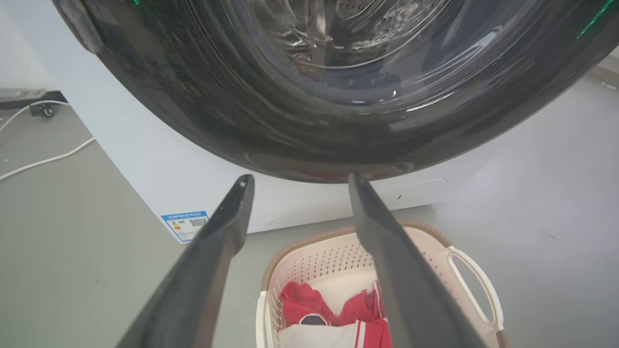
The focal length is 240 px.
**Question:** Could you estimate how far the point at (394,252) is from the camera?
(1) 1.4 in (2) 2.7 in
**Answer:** (2)

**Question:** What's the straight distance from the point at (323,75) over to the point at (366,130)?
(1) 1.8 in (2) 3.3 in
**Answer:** (2)

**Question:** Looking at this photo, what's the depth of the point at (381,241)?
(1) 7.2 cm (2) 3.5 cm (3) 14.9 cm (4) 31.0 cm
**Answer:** (1)

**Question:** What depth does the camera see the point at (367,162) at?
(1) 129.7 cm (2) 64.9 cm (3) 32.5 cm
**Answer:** (3)

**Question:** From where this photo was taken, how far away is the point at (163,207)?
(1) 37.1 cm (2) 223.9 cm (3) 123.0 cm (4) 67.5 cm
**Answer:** (1)

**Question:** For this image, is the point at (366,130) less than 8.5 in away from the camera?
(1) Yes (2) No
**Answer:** (2)

